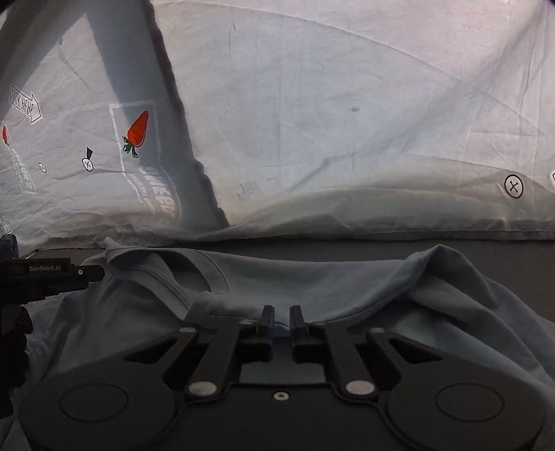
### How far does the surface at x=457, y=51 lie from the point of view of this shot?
15.1 centimeters

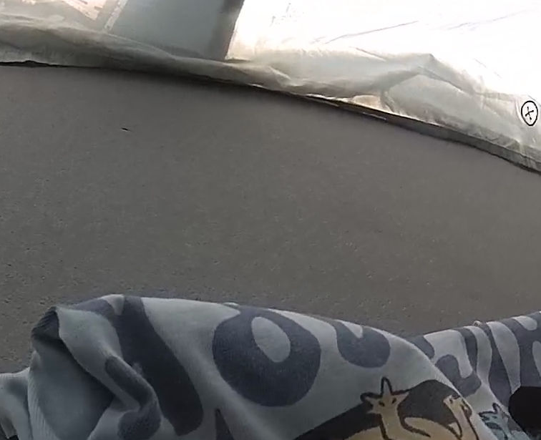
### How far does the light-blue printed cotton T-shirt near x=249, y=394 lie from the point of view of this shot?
13.7 centimeters

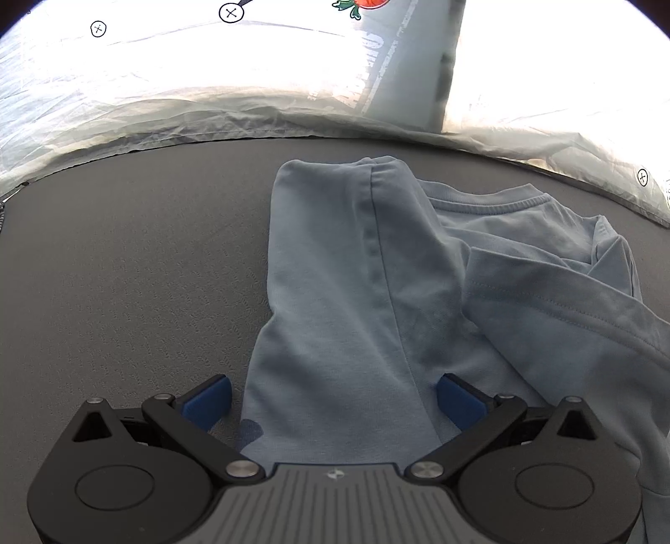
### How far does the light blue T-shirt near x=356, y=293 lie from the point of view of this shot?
16.1 centimeters

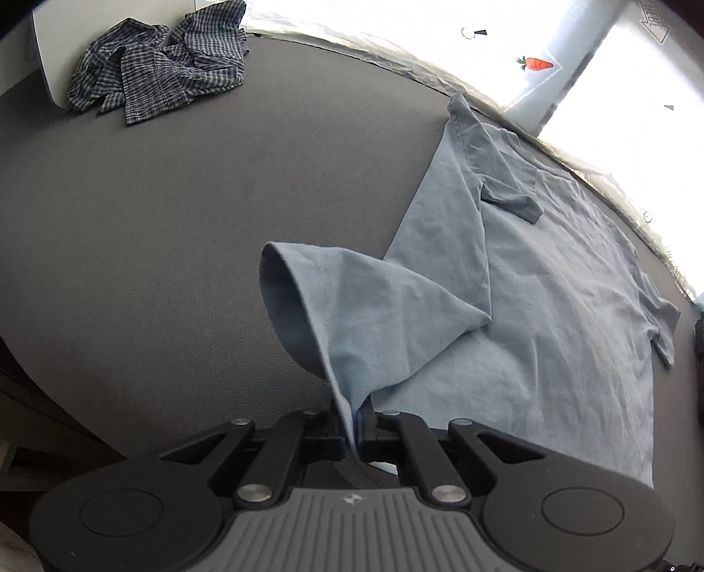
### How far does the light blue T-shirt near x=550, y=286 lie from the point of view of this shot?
33.1 centimeters

